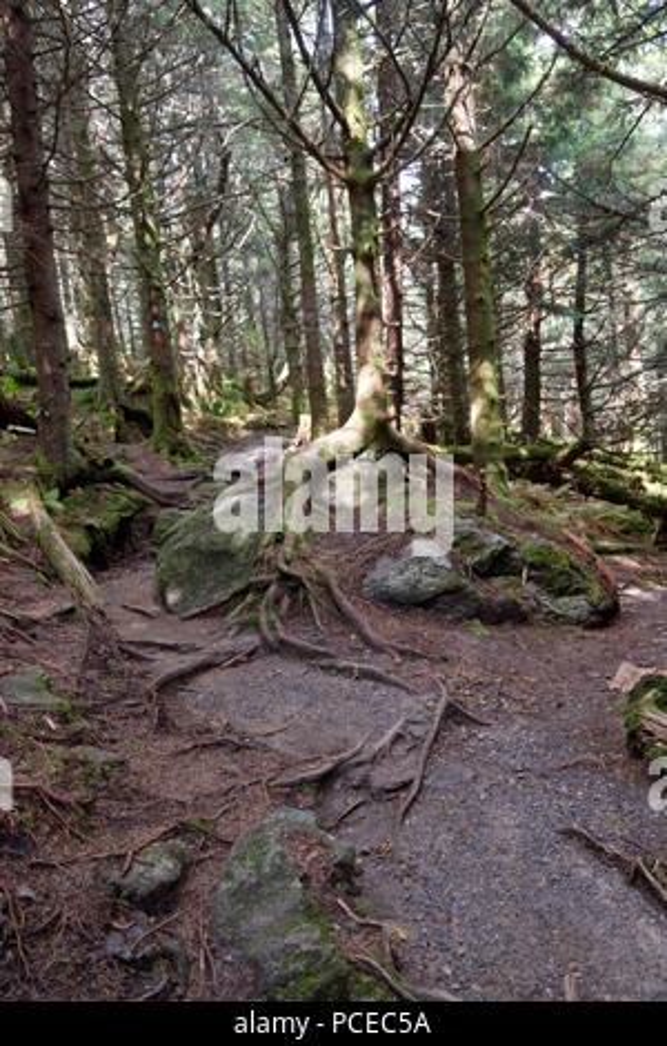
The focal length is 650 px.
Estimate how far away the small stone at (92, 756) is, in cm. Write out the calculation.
Opposite edges: (61, 751), (125, 761)
True size ~ 37.3 cm
Size in the image = sqrt((125 - 61)**2 + (761 - 751)**2) = 65 px
Depth = focal length * true size / size in the image = 650 * 37.3 / 65 = 373.0 cm
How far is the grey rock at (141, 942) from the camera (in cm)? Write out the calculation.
Opposite edges: (105, 940), (187, 959)
True size ~ 33.1 cm
Size in the image = sqrt((187 - 105)**2 + (959 - 940)**2) = 84 px
Depth = focal length * true size / size in the image = 650 * 33.1 / 84 = 256.1 cm
